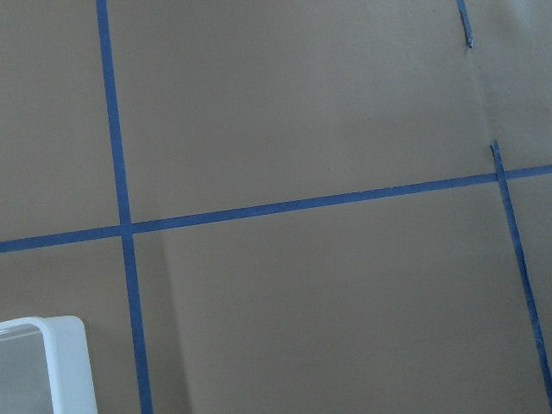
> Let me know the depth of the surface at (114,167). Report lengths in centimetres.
37.8 centimetres
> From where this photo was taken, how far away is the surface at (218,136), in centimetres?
39.9 centimetres
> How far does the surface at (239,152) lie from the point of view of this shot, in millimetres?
400 millimetres
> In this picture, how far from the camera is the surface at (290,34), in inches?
16.9 inches
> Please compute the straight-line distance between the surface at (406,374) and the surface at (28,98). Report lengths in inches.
17.7 inches
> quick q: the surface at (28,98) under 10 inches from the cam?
no
